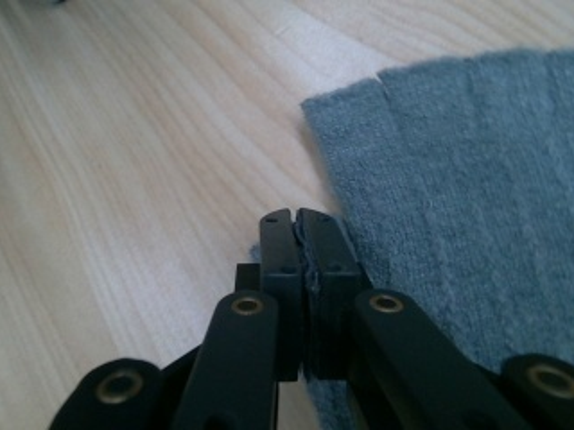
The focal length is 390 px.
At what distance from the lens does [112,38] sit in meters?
0.139

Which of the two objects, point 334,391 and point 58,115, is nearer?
point 334,391

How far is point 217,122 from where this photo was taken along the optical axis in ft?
0.419

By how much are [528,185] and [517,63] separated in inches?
1.98

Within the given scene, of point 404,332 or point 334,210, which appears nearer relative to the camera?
point 404,332

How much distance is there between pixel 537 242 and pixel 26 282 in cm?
14.7

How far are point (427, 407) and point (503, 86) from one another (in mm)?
106

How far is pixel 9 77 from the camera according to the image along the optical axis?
139 mm

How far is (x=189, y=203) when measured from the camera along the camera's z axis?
4.81 inches

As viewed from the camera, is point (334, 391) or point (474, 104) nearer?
point (334, 391)

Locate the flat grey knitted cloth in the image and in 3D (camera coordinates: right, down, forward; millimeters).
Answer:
(501, 189), at (50, -6, 95)

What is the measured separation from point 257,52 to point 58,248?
93mm

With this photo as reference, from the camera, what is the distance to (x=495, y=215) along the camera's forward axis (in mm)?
93

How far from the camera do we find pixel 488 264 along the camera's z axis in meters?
0.091

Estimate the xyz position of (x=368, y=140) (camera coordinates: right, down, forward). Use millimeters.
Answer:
(20, -19, 100)

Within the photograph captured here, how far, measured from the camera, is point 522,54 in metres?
0.123

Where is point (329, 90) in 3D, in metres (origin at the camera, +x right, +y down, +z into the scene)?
(0.013, -0.040, 0.127)

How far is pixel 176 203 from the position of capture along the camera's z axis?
0.122 metres
